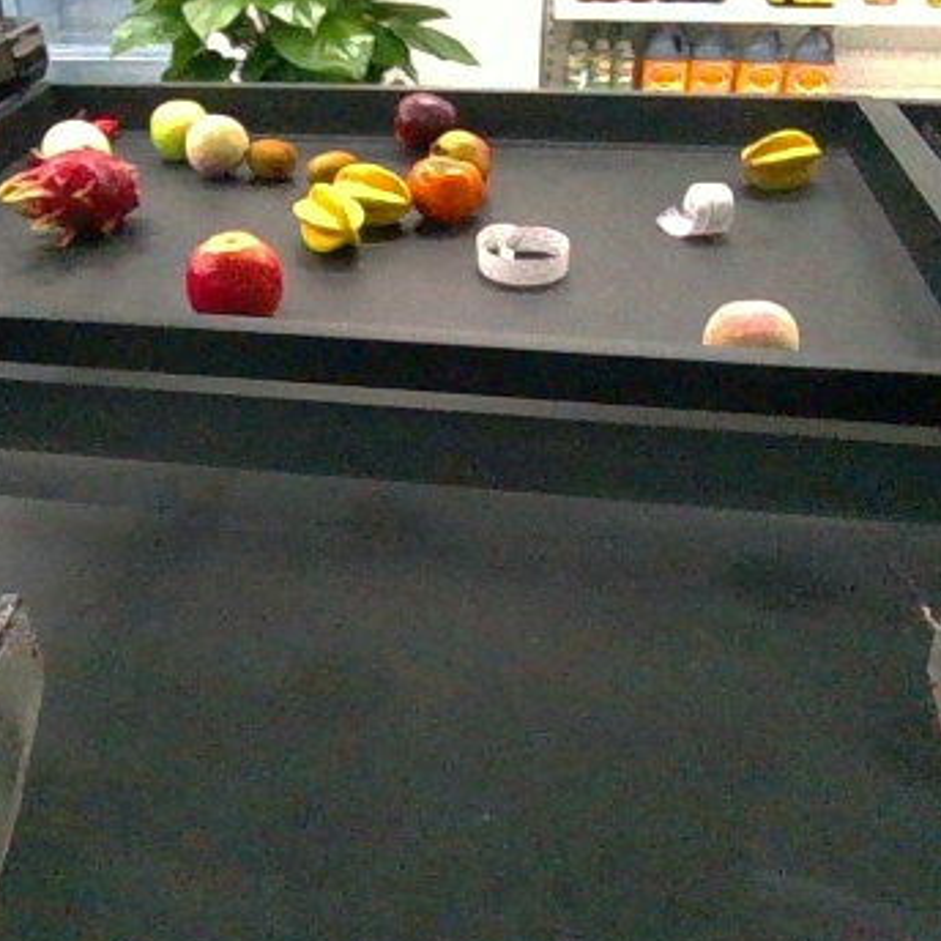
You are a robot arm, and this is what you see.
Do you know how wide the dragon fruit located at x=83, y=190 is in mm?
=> 119
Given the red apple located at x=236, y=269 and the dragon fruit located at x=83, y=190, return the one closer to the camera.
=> red apple
